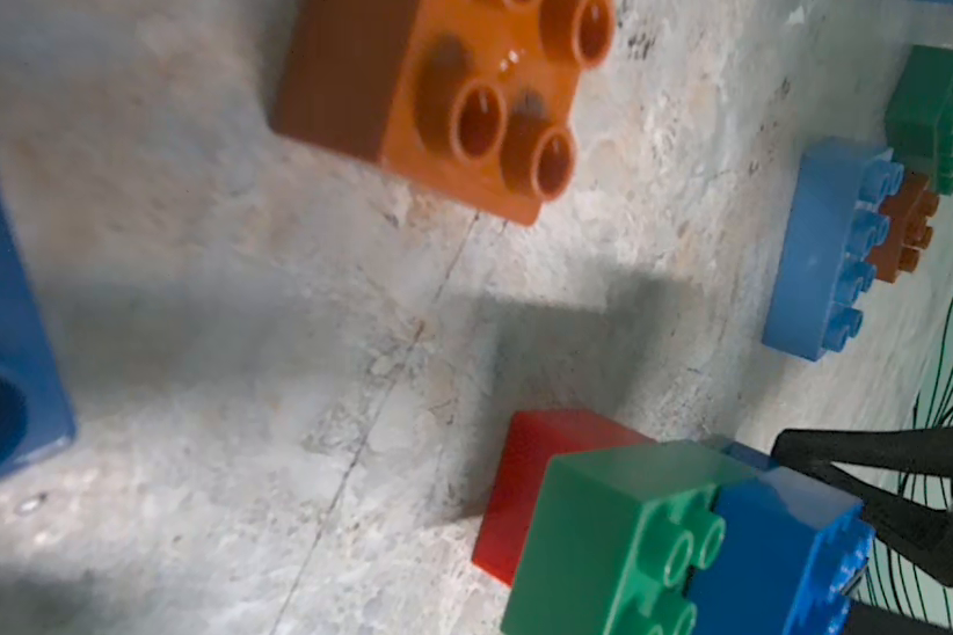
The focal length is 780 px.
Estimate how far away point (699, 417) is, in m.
0.253
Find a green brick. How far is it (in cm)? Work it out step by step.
Position in the image: (626, 526)
Opposite edges: (533, 521), (683, 582)
Span in pixels = sqrt((683 - 533)^2 + (582 - 521)^2) = 162 px
True span: about 2.8 cm
Distance = focal length * true span / span in pixels = 780 * 2.8 / 162 = 13.5 cm
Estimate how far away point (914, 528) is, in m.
0.280
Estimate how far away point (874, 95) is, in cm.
29.8
